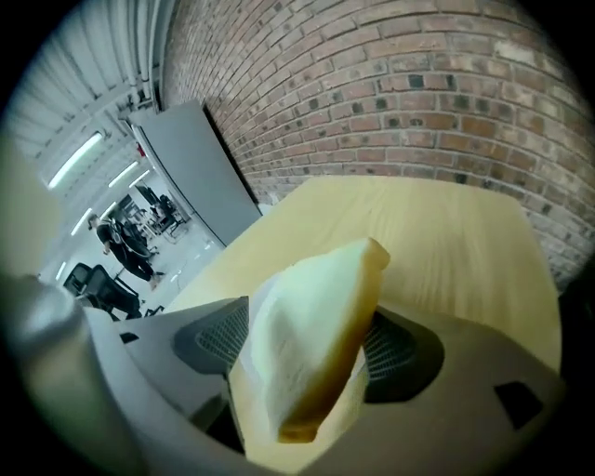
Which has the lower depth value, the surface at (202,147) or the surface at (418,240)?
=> In the comparison between the surface at (202,147) and the surface at (418,240), the closer to the camera is the surface at (418,240).
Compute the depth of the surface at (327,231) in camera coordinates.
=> The surface at (327,231) sits 265 mm from the camera.
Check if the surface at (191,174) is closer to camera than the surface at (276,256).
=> No
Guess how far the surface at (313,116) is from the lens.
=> The surface at (313,116) lies at roughly 507 mm from the camera.
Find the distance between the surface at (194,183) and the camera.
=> The camera sees the surface at (194,183) at a depth of 1001 mm.
